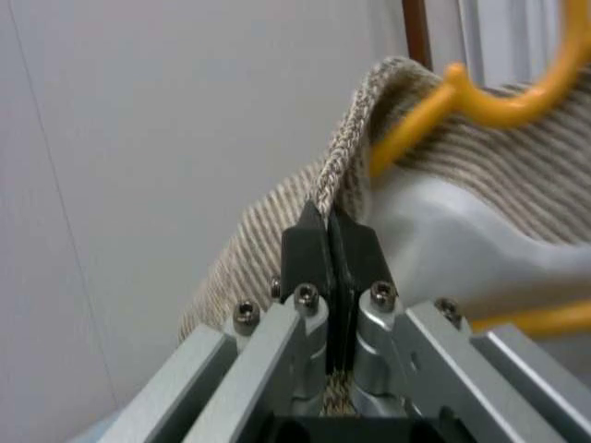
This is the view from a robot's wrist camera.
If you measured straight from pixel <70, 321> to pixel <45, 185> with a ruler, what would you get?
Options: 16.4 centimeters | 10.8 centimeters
16.4 centimeters
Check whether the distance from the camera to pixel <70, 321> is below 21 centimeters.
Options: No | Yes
No
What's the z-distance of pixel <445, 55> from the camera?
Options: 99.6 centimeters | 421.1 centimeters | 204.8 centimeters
99.6 centimeters
